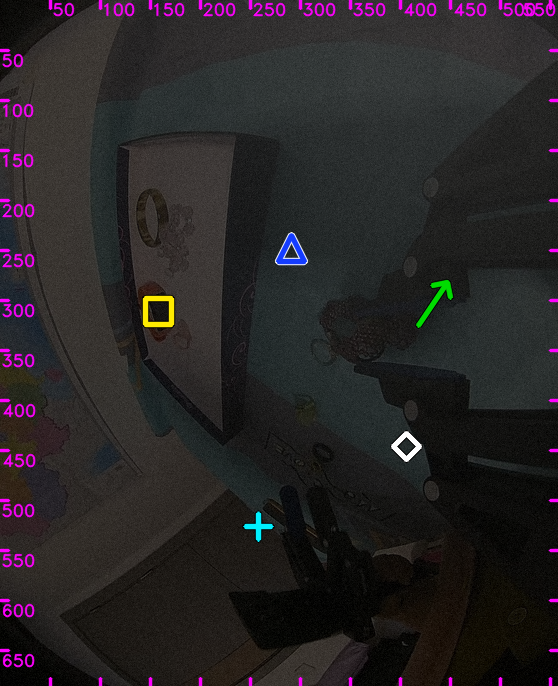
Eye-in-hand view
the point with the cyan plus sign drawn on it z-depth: 115 centimeters
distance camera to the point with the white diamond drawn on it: 16 centimeters
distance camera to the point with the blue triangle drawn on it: 15 centimeters
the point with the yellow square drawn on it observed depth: 26 centimeters
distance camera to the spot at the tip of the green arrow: 7 centimeters
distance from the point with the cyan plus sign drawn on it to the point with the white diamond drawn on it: 139 centimeters
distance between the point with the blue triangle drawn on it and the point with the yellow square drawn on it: 19 centimeters
